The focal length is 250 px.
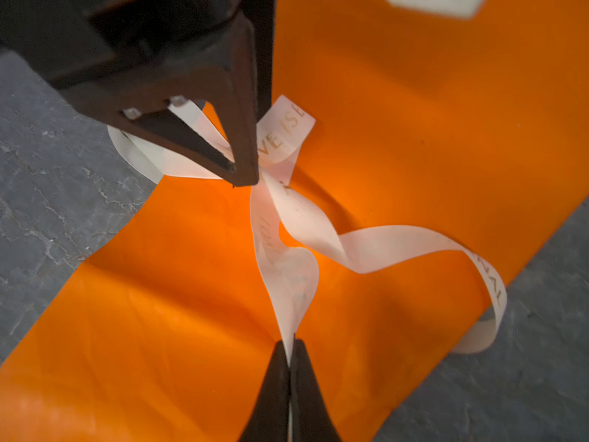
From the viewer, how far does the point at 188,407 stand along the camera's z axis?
126 millimetres

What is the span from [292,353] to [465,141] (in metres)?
0.163

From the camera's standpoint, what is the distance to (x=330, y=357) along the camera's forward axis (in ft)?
0.502

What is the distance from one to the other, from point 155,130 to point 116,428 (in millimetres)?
129

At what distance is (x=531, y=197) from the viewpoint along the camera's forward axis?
159 millimetres

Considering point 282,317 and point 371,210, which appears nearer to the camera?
point 282,317

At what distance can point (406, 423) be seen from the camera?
15.7 cm

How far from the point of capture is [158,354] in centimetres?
13.0

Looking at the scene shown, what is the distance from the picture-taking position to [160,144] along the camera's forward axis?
10.4cm

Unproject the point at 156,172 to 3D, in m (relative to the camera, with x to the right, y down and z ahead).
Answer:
(-0.119, -0.039, 0.208)

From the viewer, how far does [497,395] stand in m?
0.160

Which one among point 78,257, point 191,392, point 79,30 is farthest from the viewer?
point 78,257

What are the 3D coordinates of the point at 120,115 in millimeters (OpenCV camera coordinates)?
(-63, -36, 87)

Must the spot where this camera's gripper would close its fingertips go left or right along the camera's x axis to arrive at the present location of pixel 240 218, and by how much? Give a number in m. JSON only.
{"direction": "left", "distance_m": 0.032}

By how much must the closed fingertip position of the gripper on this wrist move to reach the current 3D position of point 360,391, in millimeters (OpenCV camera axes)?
(41, 43, 48)

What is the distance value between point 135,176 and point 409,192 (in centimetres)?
22.5

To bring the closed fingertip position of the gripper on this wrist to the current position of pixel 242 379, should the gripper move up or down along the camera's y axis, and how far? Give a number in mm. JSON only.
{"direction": "down", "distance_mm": 35}

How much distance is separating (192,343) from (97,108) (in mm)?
113

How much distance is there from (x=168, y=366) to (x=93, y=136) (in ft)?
0.730

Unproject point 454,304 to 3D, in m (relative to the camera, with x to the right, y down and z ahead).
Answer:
(0.093, 0.045, 0.149)

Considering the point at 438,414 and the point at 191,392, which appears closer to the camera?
the point at 191,392

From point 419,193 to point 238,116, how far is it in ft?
0.415

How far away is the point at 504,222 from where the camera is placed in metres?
0.157

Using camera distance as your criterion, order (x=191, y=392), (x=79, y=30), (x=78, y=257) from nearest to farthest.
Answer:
(x=79, y=30), (x=191, y=392), (x=78, y=257)

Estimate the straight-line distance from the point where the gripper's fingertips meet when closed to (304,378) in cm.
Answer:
2.4

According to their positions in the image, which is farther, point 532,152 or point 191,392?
point 532,152

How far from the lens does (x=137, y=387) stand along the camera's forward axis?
0.404 feet
